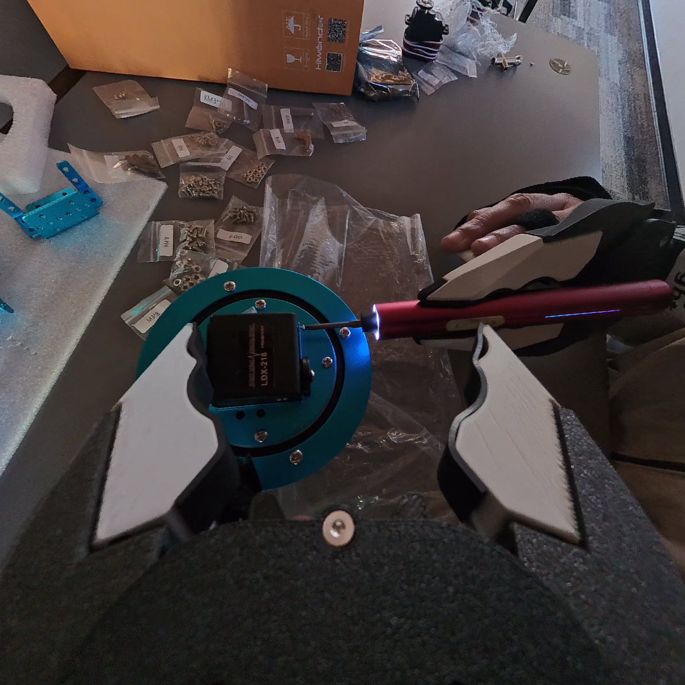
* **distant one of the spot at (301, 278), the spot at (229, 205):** the spot at (229, 205)
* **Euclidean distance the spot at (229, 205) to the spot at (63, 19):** 0.212 meters
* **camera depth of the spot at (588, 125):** 0.391 meters
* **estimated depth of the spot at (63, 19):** 0.253 meters
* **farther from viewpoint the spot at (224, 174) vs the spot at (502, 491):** the spot at (224, 174)
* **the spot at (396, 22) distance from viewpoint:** 0.393 meters
